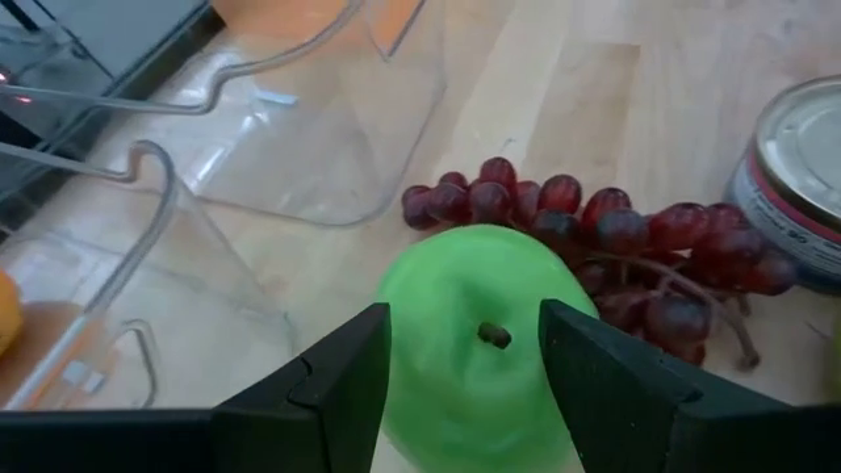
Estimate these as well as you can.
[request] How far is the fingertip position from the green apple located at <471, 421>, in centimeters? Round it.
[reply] roughly 3cm
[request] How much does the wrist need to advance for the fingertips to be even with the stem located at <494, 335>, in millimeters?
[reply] roughly 8mm
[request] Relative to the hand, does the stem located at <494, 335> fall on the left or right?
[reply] right
